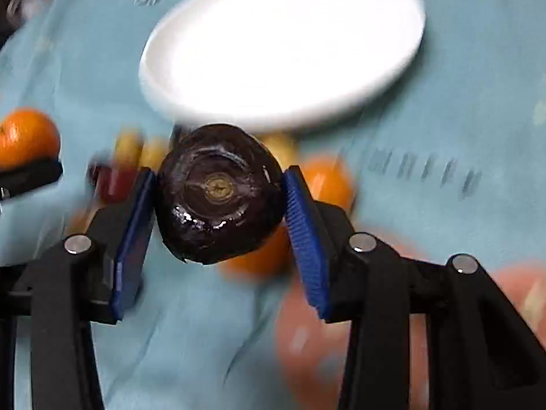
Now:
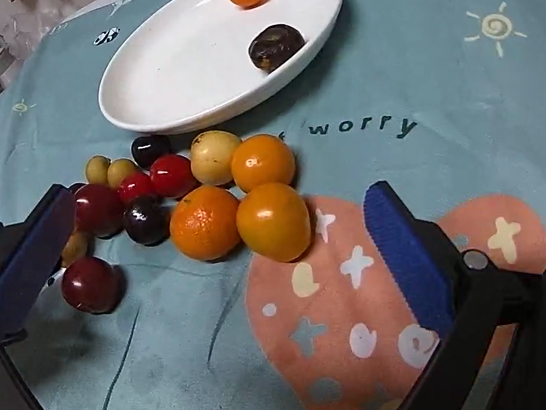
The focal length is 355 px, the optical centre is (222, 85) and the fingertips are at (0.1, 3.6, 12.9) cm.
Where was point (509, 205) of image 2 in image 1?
out of view
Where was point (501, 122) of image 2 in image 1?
out of view
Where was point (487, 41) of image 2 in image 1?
out of view
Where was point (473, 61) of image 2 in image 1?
[539, 128]
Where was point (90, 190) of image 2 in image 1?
[121, 164]
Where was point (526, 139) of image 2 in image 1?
out of view
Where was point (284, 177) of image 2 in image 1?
[343, 200]
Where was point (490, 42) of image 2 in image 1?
out of view
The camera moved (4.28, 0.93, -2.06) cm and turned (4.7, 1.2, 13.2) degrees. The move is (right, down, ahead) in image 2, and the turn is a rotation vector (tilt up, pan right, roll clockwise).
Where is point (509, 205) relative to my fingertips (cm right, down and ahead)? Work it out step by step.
Match in image 1: out of view, so can't triangulate
Estimated depth ~ 11.4 cm
Right of the camera ~ 12.9 cm
Down from the camera ~ 5.4 cm
From the fingertips = (right, down, depth) - fingertips = (12.9, 5.4, 11.4) - (0.1, 3.6, 12.9) = (12.8, 1.8, -1.5) cm
Between the fingers? no
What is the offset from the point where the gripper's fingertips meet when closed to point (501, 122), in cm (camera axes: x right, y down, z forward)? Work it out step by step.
Match in image 1: out of view, so can't triangulate
Estimated depth ~ 14.2 cm
Right of the camera ~ 14.5 cm
Down from the camera ~ 1.9 cm
From the fingertips = (right, down, depth) - fingertips = (14.5, 1.9, 14.2) - (0.1, 3.6, 12.9) = (14.4, -1.7, 1.3) cm
Between the fingers? no
